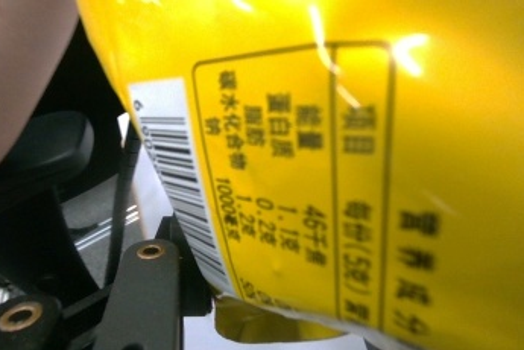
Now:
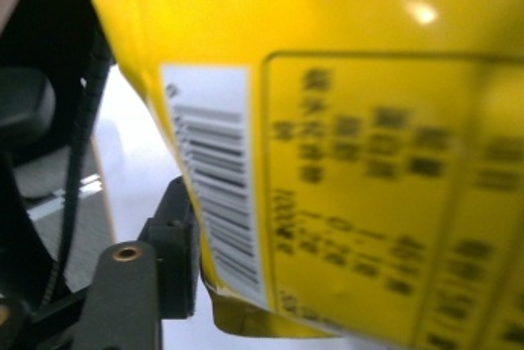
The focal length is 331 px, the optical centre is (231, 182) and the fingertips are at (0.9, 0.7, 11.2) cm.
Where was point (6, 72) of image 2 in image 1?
[53, 116]
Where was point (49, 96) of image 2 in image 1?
[88, 134]
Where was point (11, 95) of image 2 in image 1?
[57, 135]
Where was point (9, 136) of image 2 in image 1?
[56, 171]
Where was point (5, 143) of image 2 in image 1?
[52, 178]
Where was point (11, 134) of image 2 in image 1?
[57, 170]
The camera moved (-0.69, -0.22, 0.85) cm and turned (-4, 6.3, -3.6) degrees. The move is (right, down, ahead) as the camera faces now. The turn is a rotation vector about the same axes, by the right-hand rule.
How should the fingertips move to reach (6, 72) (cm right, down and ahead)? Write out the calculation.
Same point in image 1: (53, 116)
Lens distortion: small
Corrected for the turn = (53, 116) rotated by (4, -6.3, 3.6) degrees = (5, 73)
Parallax in x = 5 − 6 = -1 px, too small to triangulate
Depth by eye ≈ 24.3 cm
Right of the camera ≈ -16.7 cm
Down from the camera ≈ -8.1 cm
Offset = (right, down, depth) − fingertips = (-16.7, -8.1, 24.3) − (0.9, 0.7, 11.2) = (-17.6, -8.8, 13.1) cm
Is that point where the fingertips would close? no
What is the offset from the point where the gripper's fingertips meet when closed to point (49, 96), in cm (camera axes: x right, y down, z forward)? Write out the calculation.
Same point in image 1: (88, 134)
Lens distortion: small
Corrected for the turn = (88, 134) rotated by (4, -6.3, 3.6) degrees = (44, 96)
Parallax in x = 44 − 49 = -5 px, too small to triangulate
Depth by eye ≈ 24.1 cm
Right of the camera ≈ -13.4 cm
Down from the camera ≈ -6.3 cm
Offset = (right, down, depth) − fingertips = (-13.4, -6.3, 24.1) − (0.9, 0.7, 11.2) = (-14.3, -7.0, 12.9) cm
Is that point where the fingertips would close? no
